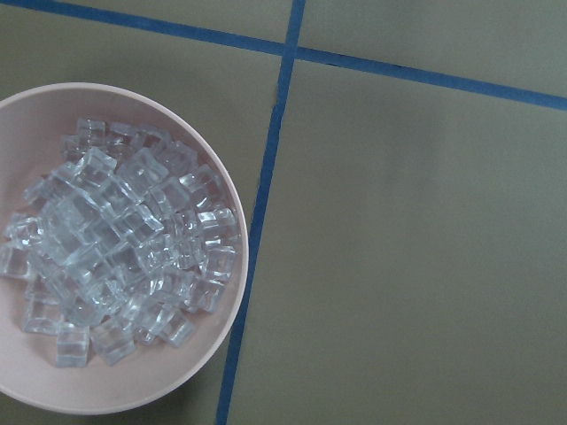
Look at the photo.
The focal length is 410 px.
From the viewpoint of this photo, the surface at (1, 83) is 0.334 meters away.
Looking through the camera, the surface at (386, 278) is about 0.344 meters away.
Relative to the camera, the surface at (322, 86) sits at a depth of 0.336 meters.
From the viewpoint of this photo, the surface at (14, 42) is 0.332 meters away.
